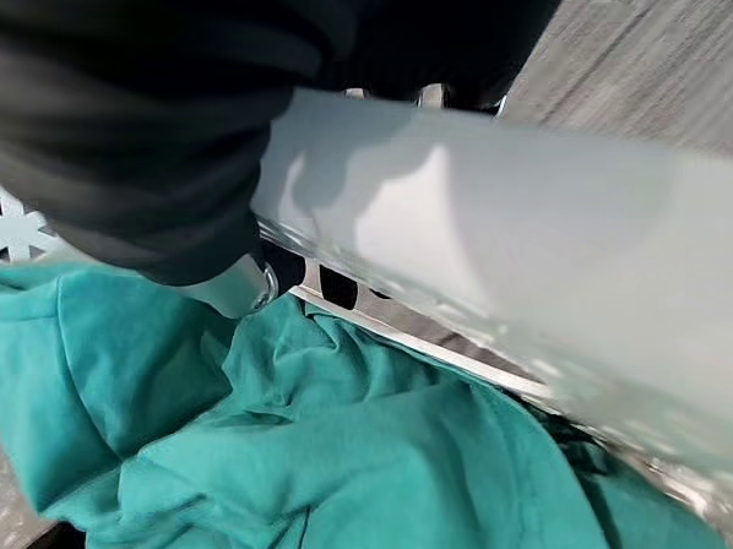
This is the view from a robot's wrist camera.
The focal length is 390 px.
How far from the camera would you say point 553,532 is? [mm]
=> 107
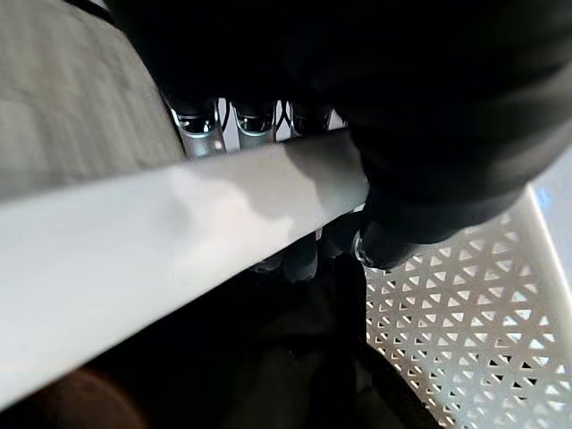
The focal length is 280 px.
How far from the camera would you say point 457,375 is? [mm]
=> 209
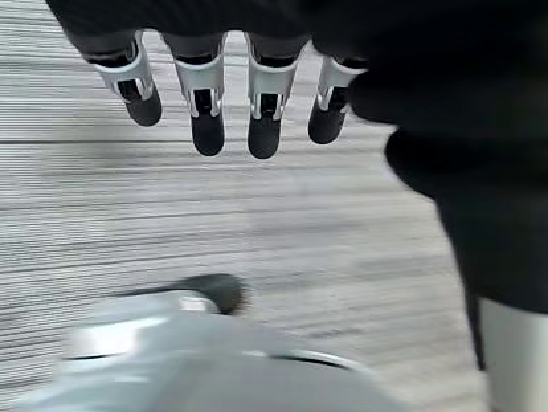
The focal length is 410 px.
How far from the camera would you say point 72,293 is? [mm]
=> 497
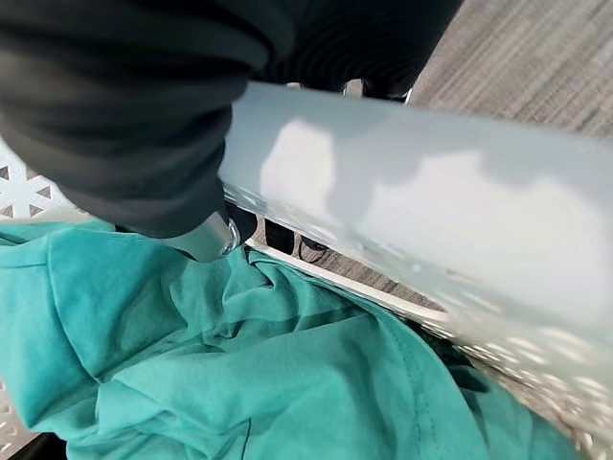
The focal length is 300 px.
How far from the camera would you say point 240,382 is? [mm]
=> 121
